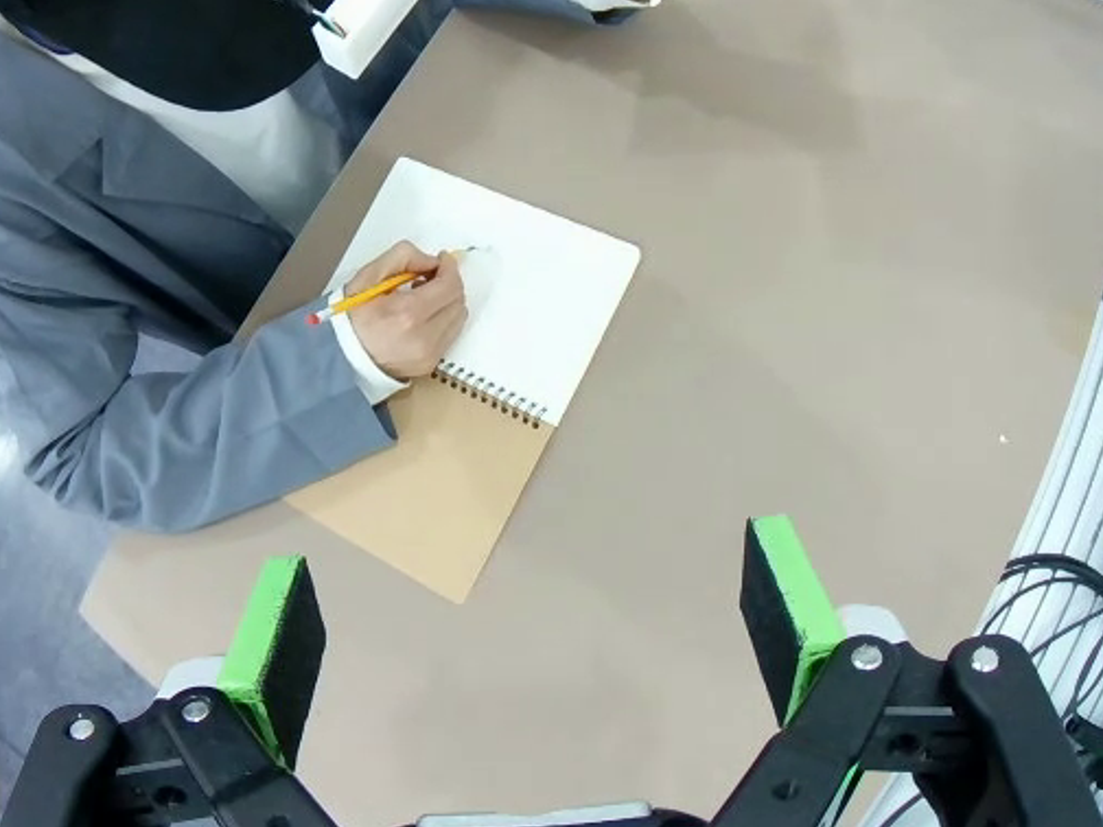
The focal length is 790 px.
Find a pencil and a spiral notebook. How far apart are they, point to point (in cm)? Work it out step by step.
Pencil: pixel (370, 294), depth: about 51.6 cm
Spiral notebook: pixel (425, 504), depth: about 55.0 cm
Gap in the image plane: about 15.1 cm
Depth gap = 55.0 - 51.6 = 3.4 cm
Straight-line distance = sqrt(gap in the image plane^2 + depth gap^2) = sqrt(15.1^2 + 3.4^2) = 15.5 cm
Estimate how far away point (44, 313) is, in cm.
52.1
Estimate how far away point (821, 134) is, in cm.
55.4
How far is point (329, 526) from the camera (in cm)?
56.2
